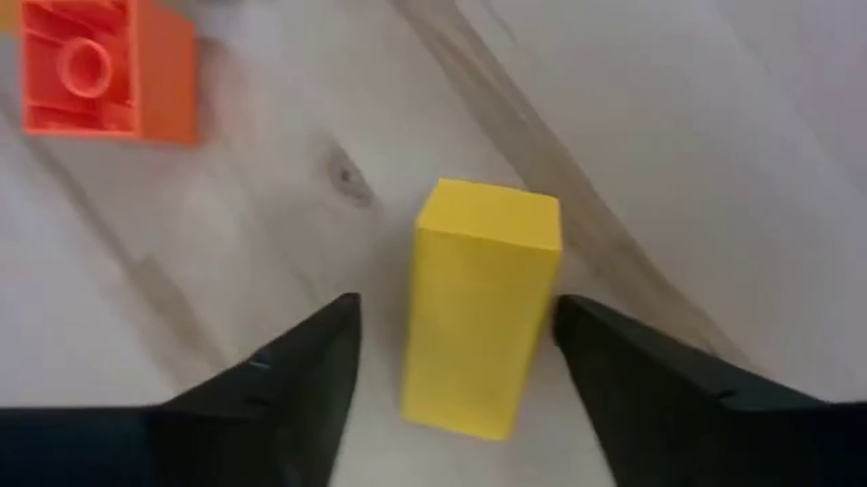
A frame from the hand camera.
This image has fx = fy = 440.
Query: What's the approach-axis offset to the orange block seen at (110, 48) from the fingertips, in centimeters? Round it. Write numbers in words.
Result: One centimetre
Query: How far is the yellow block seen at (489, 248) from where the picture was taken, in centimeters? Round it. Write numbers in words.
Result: Eight centimetres
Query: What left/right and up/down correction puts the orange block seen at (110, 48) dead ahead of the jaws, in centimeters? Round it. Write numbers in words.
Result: Left eight centimetres, then up six centimetres
